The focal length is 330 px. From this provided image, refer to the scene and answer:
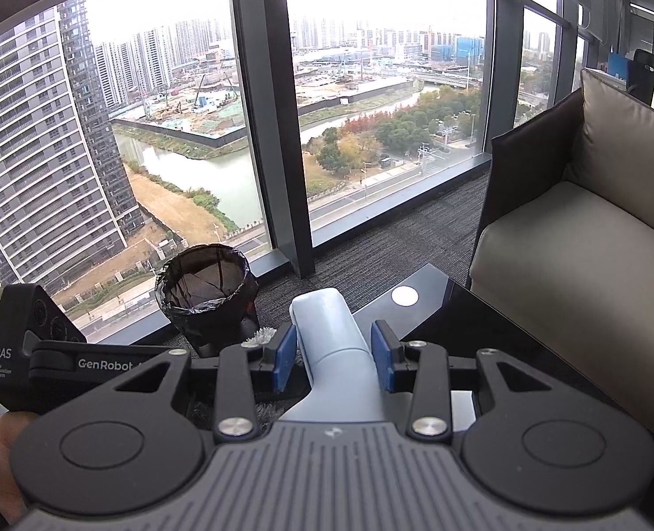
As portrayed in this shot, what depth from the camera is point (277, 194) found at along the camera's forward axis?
1.121m

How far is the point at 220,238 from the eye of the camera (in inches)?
47.68

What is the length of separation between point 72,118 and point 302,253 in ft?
3.071

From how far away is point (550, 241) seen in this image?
674 mm

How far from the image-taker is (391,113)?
1.386 metres

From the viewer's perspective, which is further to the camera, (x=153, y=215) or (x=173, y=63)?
(x=153, y=215)

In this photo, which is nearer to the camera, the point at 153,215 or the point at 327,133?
the point at 153,215

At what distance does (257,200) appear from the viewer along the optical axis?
4.068 ft

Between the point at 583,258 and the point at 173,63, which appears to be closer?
the point at 583,258

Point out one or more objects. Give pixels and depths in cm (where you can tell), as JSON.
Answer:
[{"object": "window", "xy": [168, 129]}, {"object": "glossy black table", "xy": [491, 323], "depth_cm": 46.5}, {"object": "cloth", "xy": [260, 336]}, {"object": "beige sofa", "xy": [593, 249], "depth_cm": 63.7}, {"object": "black bag", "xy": [205, 296]}]

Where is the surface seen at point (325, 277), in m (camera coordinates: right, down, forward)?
(-0.008, 0.045, 1.292)

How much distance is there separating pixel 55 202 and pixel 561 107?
5.195ft

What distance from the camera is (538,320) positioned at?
66.7 cm

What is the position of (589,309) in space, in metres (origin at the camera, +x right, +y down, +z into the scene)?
(0.571, 0.099, 0.543)

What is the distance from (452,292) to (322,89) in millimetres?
950

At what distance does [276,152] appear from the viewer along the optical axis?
39.05 inches

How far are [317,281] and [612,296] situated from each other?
3.302ft

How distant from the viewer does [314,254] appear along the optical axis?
135.4cm
